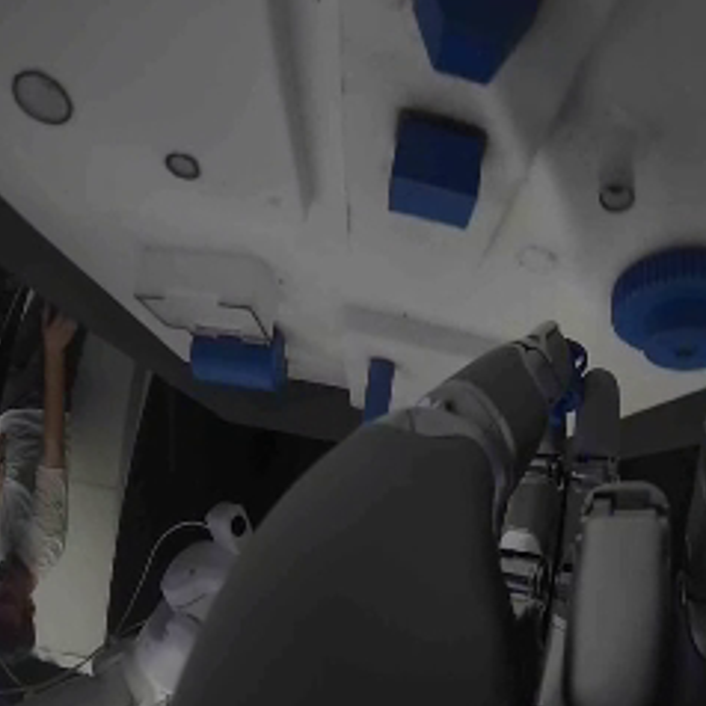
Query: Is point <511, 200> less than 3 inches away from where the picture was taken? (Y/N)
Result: N
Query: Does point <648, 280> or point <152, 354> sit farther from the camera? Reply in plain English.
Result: Seen from the camera, of point <648, 280> and point <152, 354> the further one is point <152, 354>.
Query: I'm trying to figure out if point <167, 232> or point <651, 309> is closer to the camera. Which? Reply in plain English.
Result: Between point <167, 232> and point <651, 309>, the one more in the foreground is point <651, 309>.
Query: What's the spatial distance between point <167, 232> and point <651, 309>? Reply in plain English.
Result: Point <167, 232> and point <651, 309> sit about 8.2 inches from each other.
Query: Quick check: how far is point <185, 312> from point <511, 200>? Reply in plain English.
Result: distance from point <185, 312> to point <511, 200> is roughly 6.8 inches
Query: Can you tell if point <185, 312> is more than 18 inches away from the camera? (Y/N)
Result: N
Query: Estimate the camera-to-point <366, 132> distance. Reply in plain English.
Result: Measured from the camera, point <366, 132> is 4.3 inches away.
